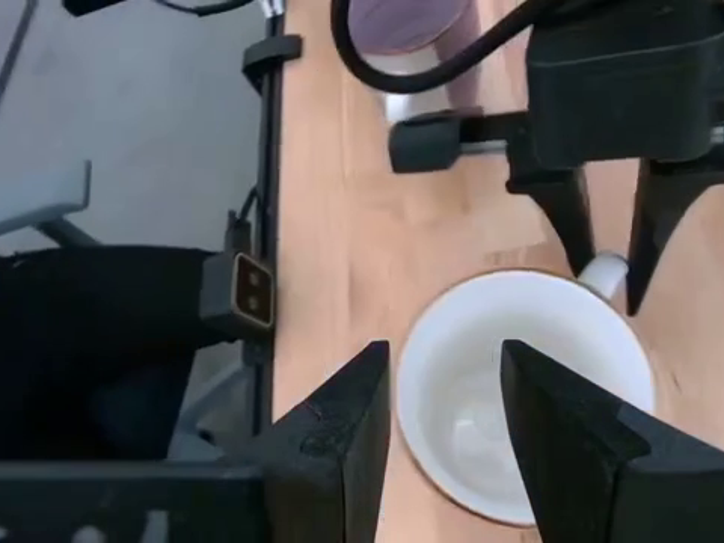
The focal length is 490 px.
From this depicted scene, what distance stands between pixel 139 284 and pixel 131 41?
1598mm

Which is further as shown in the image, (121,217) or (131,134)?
(131,134)

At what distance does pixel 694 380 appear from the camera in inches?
9.98

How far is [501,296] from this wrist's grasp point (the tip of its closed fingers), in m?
0.086

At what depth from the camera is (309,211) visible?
0.387m

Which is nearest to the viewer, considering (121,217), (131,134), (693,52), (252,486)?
(252,486)

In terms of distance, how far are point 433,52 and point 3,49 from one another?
2.636m

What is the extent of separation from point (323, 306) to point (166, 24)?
1959 mm

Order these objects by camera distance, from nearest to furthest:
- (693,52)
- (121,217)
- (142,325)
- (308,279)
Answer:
(693,52) → (308,279) → (142,325) → (121,217)

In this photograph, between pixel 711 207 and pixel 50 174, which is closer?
pixel 711 207

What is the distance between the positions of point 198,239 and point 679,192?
137.0cm

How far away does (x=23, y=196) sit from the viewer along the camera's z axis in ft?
2.512

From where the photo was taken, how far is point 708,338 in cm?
25.9

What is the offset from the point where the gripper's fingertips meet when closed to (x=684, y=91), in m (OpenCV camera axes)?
(0.063, -0.066, 0.011)

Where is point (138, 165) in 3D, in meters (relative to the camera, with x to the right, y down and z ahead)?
(-0.714, -0.341, 1.632)

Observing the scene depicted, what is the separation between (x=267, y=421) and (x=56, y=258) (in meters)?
0.629

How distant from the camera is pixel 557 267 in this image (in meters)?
0.304

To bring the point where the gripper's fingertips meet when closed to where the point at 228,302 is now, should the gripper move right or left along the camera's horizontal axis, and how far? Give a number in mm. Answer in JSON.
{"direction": "left", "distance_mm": 103}

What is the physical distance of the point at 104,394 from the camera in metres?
0.751

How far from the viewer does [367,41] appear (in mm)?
294

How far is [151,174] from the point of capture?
62.72 inches

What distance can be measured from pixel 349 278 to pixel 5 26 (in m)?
2.735

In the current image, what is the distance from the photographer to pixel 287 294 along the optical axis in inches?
14.31

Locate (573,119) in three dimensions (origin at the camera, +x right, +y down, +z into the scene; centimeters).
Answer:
(6.0, -4.3, 13.3)

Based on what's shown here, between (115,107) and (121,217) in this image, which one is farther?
(115,107)

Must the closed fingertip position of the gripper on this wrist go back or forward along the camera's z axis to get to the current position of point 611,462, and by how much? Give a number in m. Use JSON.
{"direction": "back", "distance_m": 0.049}

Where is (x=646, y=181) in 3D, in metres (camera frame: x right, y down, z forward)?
(0.111, -0.035, 0.181)
